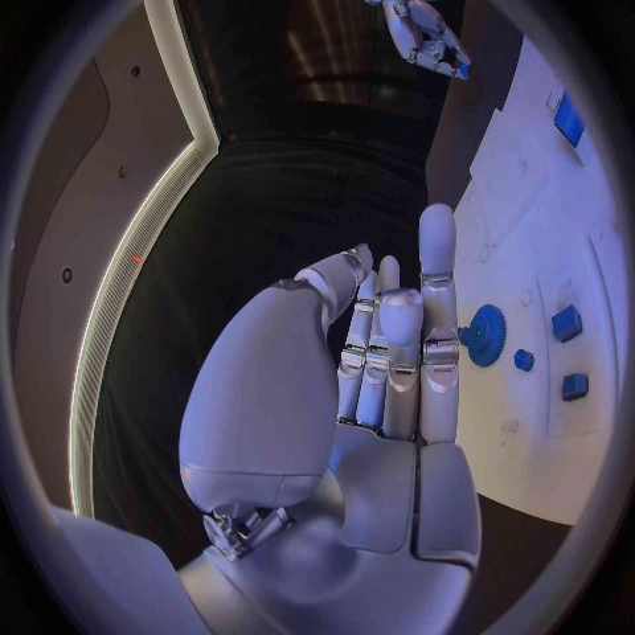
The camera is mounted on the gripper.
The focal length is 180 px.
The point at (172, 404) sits 24.3 inches from the camera.
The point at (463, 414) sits 7.5 inches from the camera.
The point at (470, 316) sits 8.6 inches from the camera.
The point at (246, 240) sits 30.8 inches from the camera.
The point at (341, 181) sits 32.9 inches from the camera.
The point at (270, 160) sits 36.2 inches from the camera.
